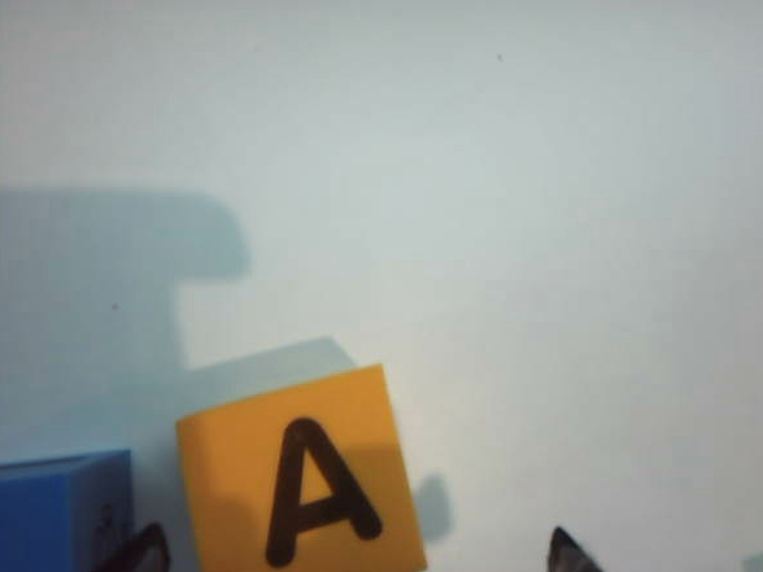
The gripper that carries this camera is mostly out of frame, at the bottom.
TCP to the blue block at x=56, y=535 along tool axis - 22 mm
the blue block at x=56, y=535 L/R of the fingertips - left
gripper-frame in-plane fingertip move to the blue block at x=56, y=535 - left 67 mm and down 23 mm
